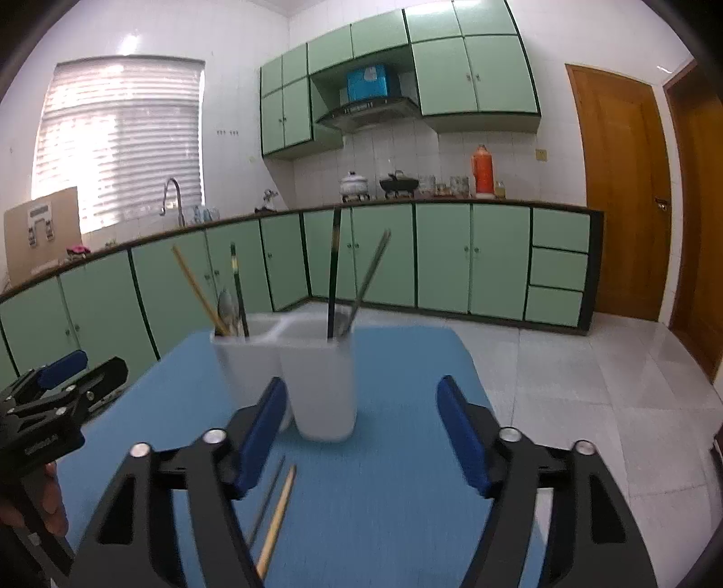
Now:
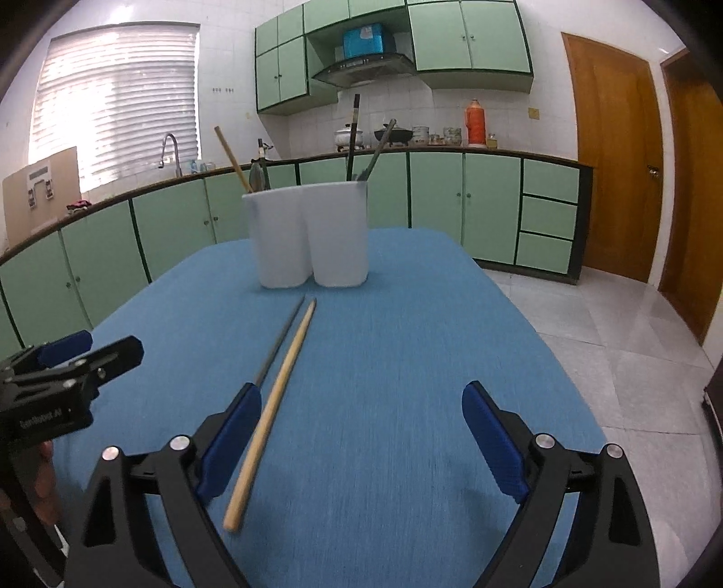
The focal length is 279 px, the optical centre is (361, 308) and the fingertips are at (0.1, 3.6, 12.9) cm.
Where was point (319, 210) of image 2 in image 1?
[298, 368]
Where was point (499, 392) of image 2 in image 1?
out of view
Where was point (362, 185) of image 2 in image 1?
[343, 345]
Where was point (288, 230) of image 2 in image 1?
[264, 379]
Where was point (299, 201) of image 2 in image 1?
[275, 354]
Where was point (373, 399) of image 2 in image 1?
out of view
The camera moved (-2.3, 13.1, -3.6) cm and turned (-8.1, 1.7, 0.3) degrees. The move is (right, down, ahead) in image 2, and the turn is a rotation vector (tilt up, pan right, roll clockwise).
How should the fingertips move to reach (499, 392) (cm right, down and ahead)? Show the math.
Same point in image 1: out of view, so can't triangulate
Depth ≈ 16.6 cm
Right of the camera ≈ 9.4 cm
Down from the camera ≈ 5.7 cm
From the fingertips = (right, down, depth) - fingertips = (9.4, 5.7, 16.6) - (0.1, 3.6, 12.9) = (9.3, 2.1, 3.7) cm
Is that point where the fingertips would close? no
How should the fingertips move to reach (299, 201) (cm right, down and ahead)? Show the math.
Same point in image 1: (275, 354)
Lens distortion: too large to triangulate
Depth ≈ 29.2 cm
Right of the camera ≈ -7.0 cm
Down from the camera ≈ -12.1 cm
From the fingertips = (right, down, depth) - fingertips = (-7.0, -12.1, 29.2) - (0.1, 3.6, 12.9) = (-7.1, -15.7, 16.3) cm
Is that point where the fingertips would close? no
